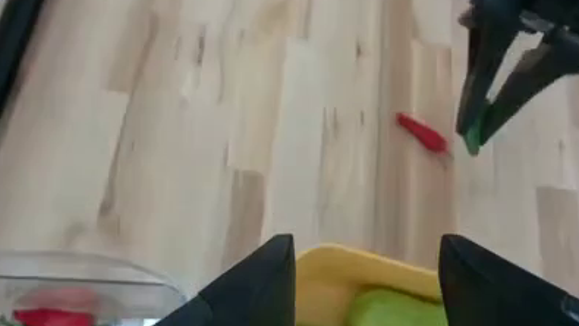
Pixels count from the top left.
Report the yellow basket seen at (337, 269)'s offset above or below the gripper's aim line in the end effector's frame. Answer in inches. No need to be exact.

down by 5 inches

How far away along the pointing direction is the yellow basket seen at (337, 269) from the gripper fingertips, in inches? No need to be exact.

approx. 9 inches

